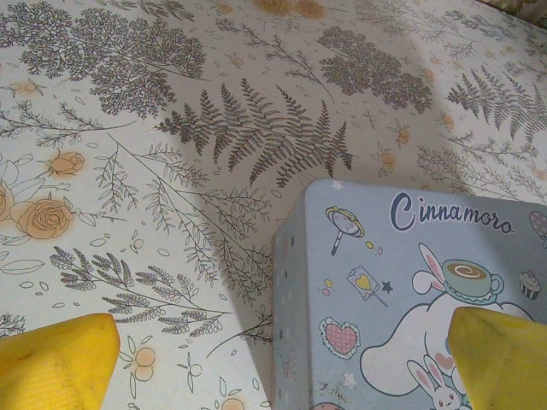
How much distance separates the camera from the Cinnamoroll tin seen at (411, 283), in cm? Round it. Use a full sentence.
The estimated depth of the Cinnamoroll tin seen at (411, 283) from the camera is 16 cm.
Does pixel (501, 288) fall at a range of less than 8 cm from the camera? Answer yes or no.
No
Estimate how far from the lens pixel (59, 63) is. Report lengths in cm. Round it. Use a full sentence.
Looking through the camera, pixel (59, 63) is about 25 cm away.
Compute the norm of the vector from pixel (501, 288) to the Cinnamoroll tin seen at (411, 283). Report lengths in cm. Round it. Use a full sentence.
From pixel (501, 288) to the Cinnamoroll tin seen at (411, 283) it is 6 cm.
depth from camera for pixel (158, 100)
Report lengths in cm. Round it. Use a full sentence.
Pixel (158, 100) appears at a camera distance of 26 cm.
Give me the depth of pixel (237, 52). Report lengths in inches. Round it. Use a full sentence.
Pixel (237, 52) appears at a camera distance of 12 in.
